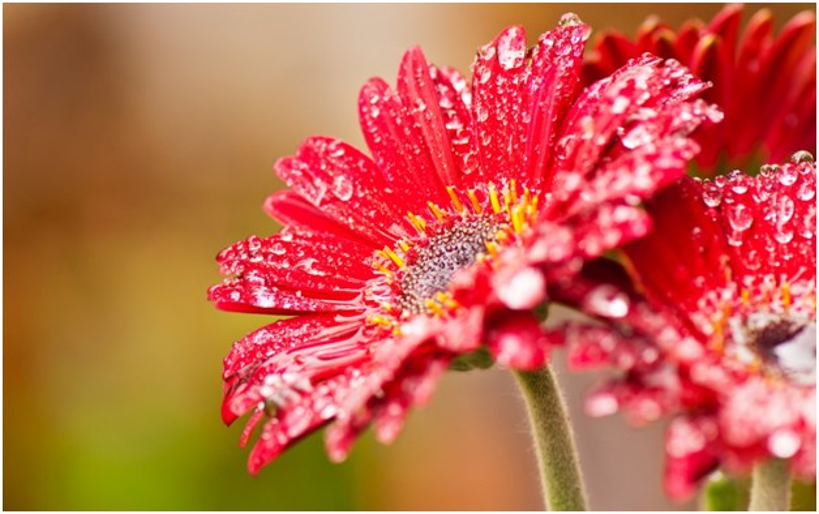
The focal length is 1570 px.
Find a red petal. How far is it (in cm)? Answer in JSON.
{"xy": [500, 106], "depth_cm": 26.5}
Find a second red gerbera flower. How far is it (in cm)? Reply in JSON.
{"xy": [715, 322], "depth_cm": 22.7}
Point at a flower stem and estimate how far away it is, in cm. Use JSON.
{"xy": [553, 441], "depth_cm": 24.3}
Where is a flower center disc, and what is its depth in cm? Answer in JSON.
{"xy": [444, 261], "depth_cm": 27.7}
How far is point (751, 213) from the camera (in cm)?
23.5
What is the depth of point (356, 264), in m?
0.277
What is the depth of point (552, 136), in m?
0.253
